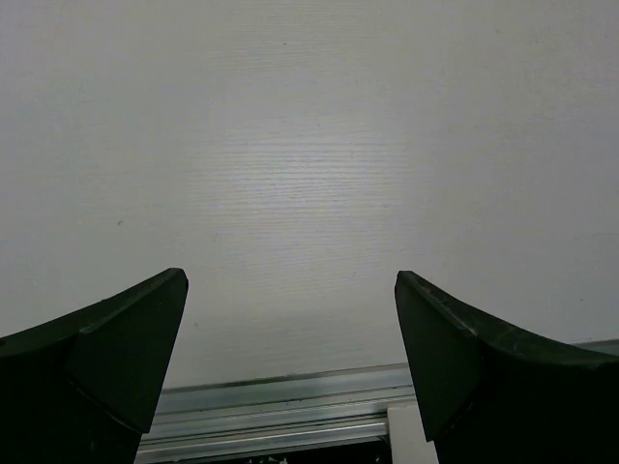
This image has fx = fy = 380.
What's the z-distance of the spot at pixel x=19, y=152 from the camera (mm)? A rough figure will do. Format: JSON
=> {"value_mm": 312}
Please tell me the depth of the spot at pixel x=602, y=157 as seen from the camera. Report lengths in mm. A rough figure will do. Format: JSON
=> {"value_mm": 355}
Estimate the distance that separates the spot at pixel x=484, y=410 and the spot at pixel x=72, y=105. Report lengths in mm. A rough figure will do. Format: JSON
=> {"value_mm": 369}
Please determine how far apart the spot at pixel x=379, y=83 and the spot at pixel x=113, y=27 are. Report lengths in mm. A rough figure will do. Format: JSON
=> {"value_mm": 245}
Along the viewing direction, how far away is the spot at pixel x=484, y=410 (mm)? A rough figure will do. Format: JSON
=> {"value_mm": 77}
